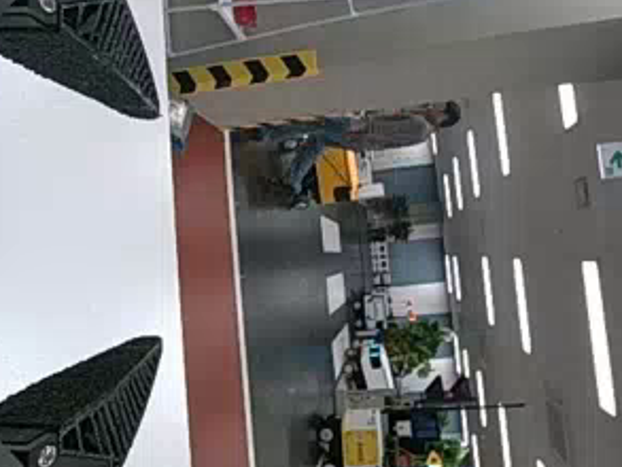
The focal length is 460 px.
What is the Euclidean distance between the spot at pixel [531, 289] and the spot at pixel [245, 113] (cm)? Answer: The distance is about 445.3 cm.
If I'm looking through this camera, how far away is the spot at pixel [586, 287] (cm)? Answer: Roughly 374.8 cm from the viewpoint.
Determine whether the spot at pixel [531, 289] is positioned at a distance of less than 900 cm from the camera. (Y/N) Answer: Y
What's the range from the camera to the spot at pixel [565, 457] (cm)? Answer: 484.6 cm from the camera.
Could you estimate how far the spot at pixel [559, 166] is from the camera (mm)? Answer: The camera is 4235 mm from the spot at pixel [559, 166].
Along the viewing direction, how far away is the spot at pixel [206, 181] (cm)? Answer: I'd say 293.5 cm.
